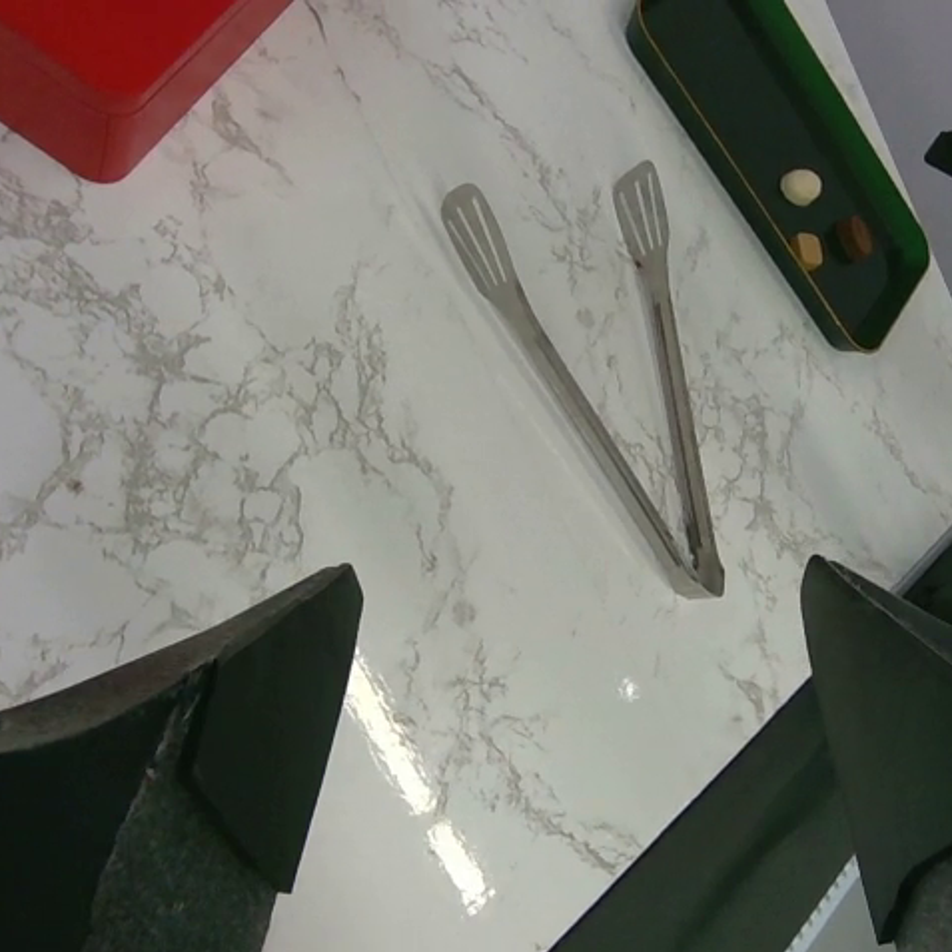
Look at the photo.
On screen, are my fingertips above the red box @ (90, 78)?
No.

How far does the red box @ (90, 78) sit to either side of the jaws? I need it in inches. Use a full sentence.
Laterally, the red box @ (90, 78) lies away from the gripper tips by 6.9 inches left.

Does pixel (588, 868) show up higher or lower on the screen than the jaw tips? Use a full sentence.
In the image, pixel (588, 868) appears lower than the jaw tips.

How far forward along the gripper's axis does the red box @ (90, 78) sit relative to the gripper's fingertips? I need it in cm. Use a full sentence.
In the gripper's forward direction, the gap from the tips to the red box @ (90, 78) measures 20.8 centimeters.

